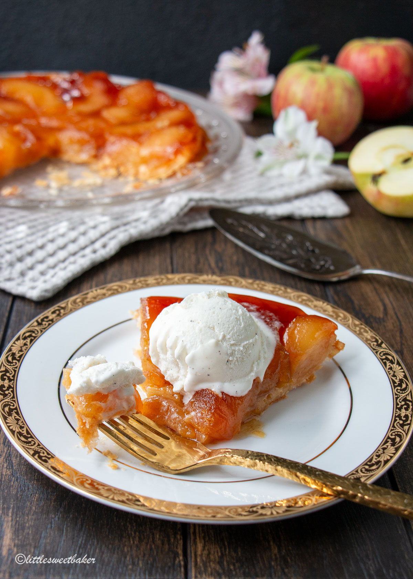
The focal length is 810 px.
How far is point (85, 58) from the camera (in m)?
0.848
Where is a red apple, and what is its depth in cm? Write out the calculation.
Pixel: (321, 97)
Endpoints: (279, 73), (359, 119)
Size in pixels = √((359 − 279)² + (119 − 73)²) = 92 px
Real size ≈ 7.7 cm
Depth = focal length × real size / size in pixels = 810 × 7.7 / 92 = 67.8 cm
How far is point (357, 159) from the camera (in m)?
0.591
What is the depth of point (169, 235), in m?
0.553
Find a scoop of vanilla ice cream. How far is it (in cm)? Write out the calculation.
Pixel: (210, 345)
Endpoints: (149, 337), (273, 353)
Size in pixels = √((273 − 149)² + (353 − 337)²) = 125 px
Real size ≈ 5.8 cm
Depth = focal length × real size / size in pixels = 810 × 5.8 / 125 = 37.6 cm
